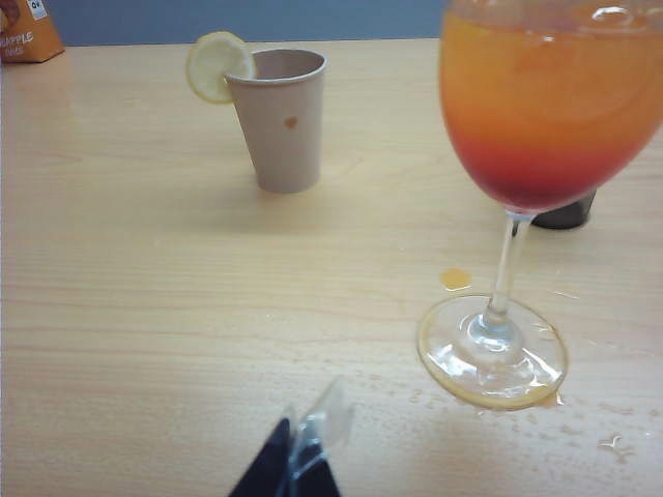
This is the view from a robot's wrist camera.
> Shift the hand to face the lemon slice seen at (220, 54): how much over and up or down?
left: 7.6 centimetres; up: 4.0 centimetres
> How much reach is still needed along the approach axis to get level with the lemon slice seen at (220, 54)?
roughly 28.4 centimetres
